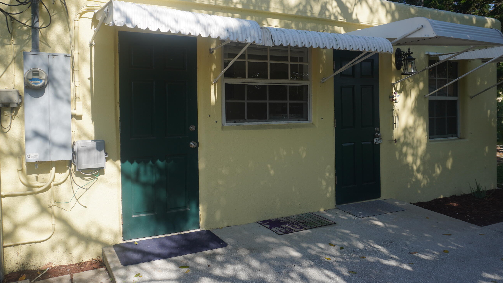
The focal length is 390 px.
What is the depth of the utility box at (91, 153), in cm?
351.9
